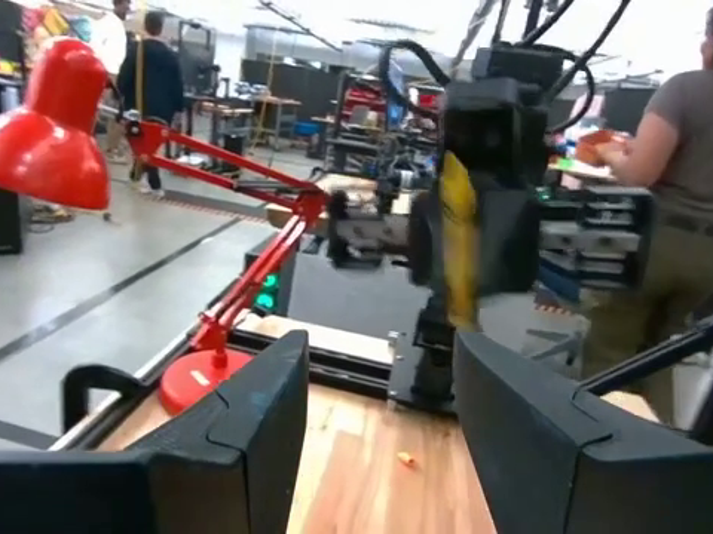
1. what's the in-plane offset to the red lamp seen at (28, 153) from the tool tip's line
left: 26.8cm, up: 1.2cm
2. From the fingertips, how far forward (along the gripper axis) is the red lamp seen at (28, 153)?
30.5cm
